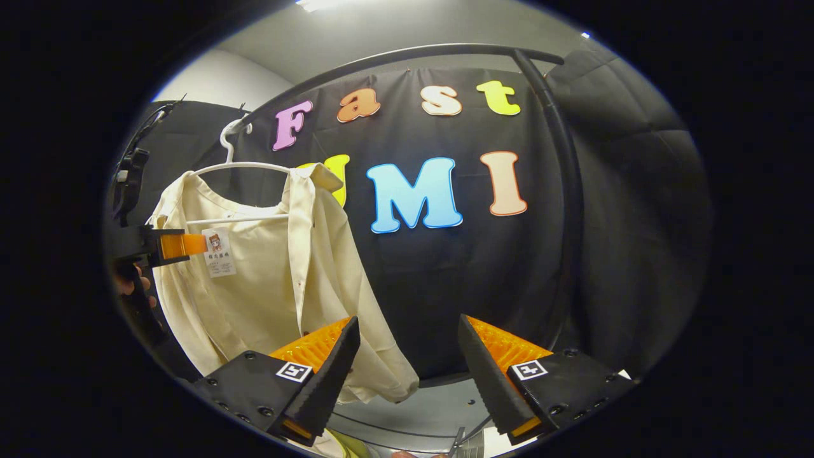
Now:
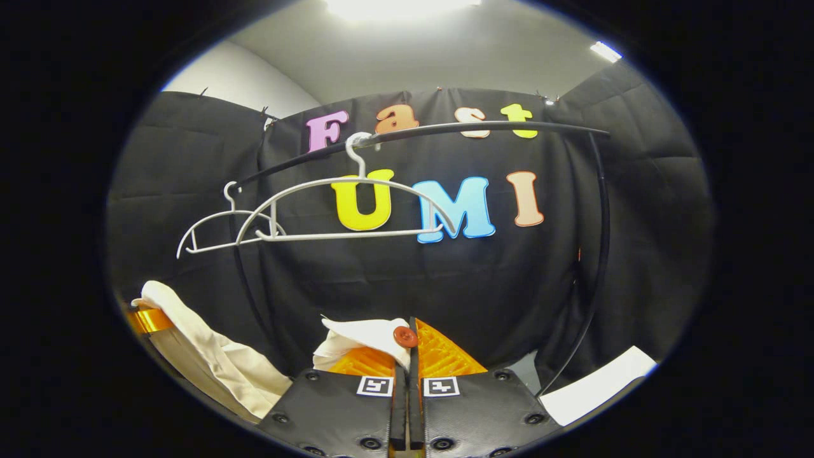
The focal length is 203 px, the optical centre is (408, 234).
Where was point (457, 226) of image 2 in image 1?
[416, 214]
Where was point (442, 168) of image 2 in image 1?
[403, 151]
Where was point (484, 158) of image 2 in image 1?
[454, 138]
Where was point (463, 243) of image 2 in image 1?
[424, 234]
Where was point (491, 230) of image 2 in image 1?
[457, 219]
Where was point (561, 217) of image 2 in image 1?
[549, 205]
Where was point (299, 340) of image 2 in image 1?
hidden
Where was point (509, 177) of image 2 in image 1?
[483, 158]
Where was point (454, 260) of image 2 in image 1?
[414, 254]
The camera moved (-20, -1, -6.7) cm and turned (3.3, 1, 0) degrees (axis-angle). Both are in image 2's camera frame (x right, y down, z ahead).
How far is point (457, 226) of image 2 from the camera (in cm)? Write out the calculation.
In image 1: (416, 214)
Lens distortion: small
Corrected for the turn = (416, 214) rotated by (-3.3, -1, 0) degrees = (412, 226)
Shift in x = 412 - 457 = -45 px
Pixels from centre = 412 - 408 = 4 px
Depth = (focal length * move right - pixels from centre * move ahead) / shift = (203 * (-20) - 4 * (-6.7)) / (-45) = (-4060 - (-26.8)) / (-45) = -4033.2 / (-45) = 89.6 cm
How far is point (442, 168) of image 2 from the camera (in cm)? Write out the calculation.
In image 1: (403, 151)
Lens distortion: too large to triangulate
Depth by eye: about 90.9 cm
